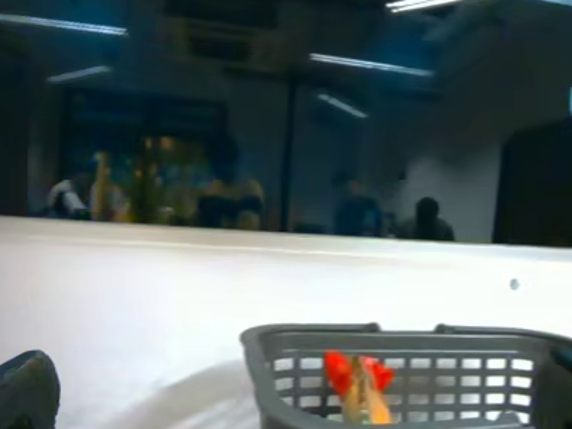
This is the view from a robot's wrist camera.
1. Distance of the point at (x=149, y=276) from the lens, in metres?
0.648 metres
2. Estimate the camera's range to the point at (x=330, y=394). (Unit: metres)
0.577 metres
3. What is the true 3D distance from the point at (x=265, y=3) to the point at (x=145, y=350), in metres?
0.518 metres
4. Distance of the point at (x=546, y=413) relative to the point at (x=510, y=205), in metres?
0.722 metres
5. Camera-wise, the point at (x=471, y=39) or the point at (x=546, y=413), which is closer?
the point at (x=546, y=413)
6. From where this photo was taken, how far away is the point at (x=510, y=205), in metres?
0.740 metres
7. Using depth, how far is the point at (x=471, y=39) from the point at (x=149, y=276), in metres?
0.607 metres
